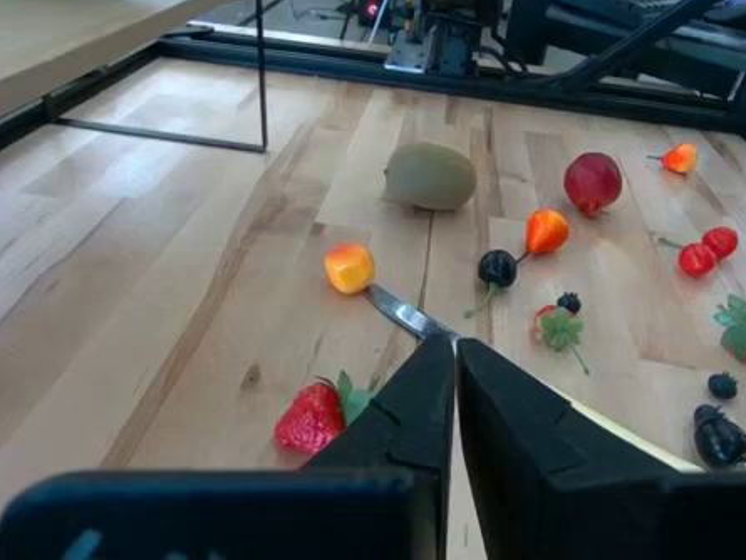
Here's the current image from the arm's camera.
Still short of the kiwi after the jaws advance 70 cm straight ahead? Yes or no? no
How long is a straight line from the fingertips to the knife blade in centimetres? 21.9 cm
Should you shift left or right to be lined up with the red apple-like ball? right
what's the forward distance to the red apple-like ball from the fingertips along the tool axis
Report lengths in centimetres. 34.3 cm
